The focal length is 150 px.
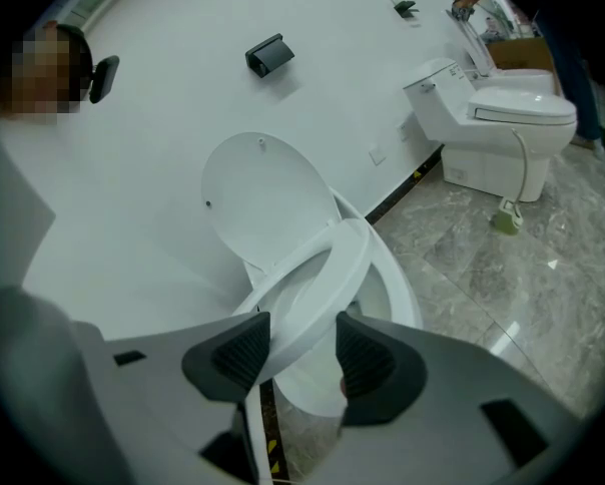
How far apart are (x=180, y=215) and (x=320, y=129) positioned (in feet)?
2.705

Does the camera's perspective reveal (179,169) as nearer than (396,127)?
Yes

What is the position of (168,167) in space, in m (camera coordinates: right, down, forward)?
(-0.639, -0.353, 0.533)

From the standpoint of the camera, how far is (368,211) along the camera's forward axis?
2.883 ft

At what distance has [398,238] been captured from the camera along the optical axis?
74.8 cm

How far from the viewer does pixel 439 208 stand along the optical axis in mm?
653

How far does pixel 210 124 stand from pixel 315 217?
0.630m

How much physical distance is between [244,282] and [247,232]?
0.601 m

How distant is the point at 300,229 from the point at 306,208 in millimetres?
67

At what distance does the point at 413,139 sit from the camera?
27.59 inches

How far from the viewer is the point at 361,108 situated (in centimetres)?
58.3

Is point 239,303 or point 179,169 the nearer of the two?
point 179,169

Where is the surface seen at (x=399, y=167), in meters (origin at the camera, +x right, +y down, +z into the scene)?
(0.595, -0.455, 0.778)

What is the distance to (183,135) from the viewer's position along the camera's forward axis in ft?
1.597

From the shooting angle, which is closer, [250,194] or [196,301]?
[250,194]

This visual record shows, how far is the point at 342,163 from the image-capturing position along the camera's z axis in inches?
28.00

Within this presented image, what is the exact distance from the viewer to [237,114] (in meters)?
0.508

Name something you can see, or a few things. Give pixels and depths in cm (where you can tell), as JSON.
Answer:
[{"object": "lid", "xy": [260, 194], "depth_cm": 41.8}, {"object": "seat", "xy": [321, 276]}, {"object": "bowl", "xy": [402, 297]}]
